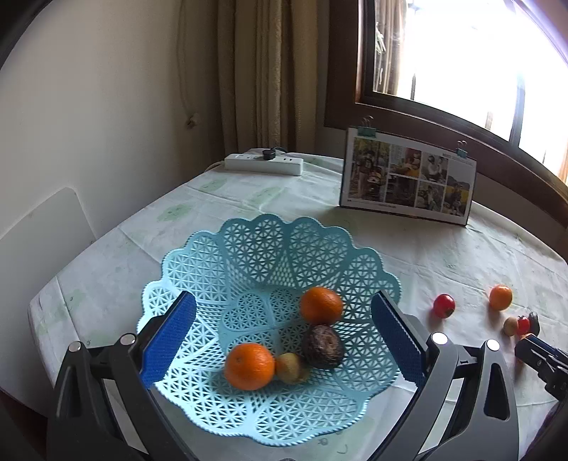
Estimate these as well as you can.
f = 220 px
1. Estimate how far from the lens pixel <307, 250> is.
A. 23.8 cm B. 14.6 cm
A.
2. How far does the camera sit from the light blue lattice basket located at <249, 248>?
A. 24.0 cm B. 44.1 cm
A.
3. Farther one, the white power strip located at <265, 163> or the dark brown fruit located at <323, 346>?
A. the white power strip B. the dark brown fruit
A.
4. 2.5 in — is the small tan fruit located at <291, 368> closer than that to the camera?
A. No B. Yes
A.
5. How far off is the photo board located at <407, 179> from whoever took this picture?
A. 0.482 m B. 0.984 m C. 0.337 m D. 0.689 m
C.
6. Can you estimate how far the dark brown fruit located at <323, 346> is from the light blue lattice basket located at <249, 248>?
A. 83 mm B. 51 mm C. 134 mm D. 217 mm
C.
